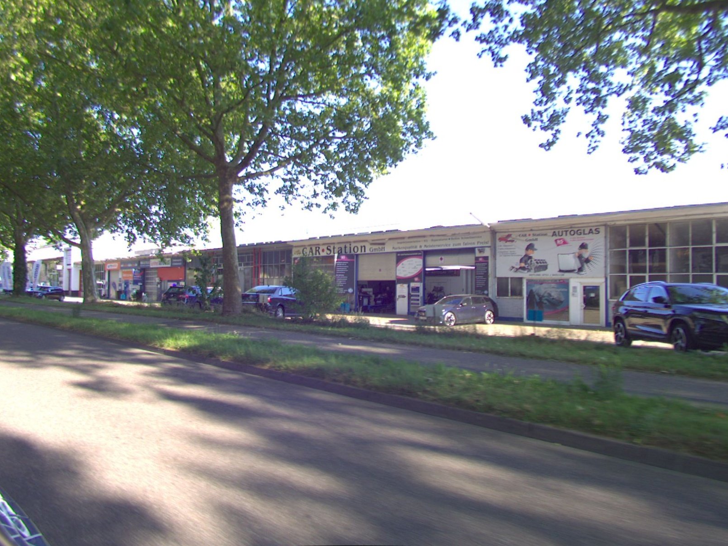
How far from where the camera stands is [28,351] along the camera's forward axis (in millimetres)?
8411

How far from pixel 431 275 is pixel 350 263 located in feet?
27.3

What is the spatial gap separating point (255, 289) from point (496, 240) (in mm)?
14163

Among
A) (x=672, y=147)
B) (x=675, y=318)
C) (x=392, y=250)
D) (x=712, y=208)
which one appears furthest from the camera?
(x=392, y=250)

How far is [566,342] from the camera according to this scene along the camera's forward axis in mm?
8891

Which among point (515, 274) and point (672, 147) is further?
point (515, 274)

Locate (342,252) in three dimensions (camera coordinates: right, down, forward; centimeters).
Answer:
(-154, -144, 3217)

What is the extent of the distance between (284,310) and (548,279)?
13813mm

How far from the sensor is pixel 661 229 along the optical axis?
23.4 meters

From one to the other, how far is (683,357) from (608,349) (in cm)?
106

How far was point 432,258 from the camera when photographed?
28.3 metres

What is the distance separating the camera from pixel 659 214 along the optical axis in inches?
810

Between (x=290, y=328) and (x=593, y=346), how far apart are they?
22.7 ft

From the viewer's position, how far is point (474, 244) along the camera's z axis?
87.5 feet

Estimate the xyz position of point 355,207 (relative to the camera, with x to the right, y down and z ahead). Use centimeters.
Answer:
(-38, -290, 2054)

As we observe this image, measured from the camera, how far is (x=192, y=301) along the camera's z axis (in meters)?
19.9

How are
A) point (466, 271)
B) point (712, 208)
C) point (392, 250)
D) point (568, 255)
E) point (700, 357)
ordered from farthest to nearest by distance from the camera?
point (466, 271) > point (392, 250) > point (568, 255) > point (712, 208) > point (700, 357)

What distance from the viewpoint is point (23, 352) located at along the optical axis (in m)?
8.21

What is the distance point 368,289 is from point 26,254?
2797cm

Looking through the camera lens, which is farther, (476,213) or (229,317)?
(476,213)

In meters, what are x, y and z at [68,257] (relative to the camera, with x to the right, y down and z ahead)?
(-46.18, -2.38, 69.98)

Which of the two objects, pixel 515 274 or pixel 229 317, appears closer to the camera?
pixel 229 317

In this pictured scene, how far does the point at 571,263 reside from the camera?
22863mm
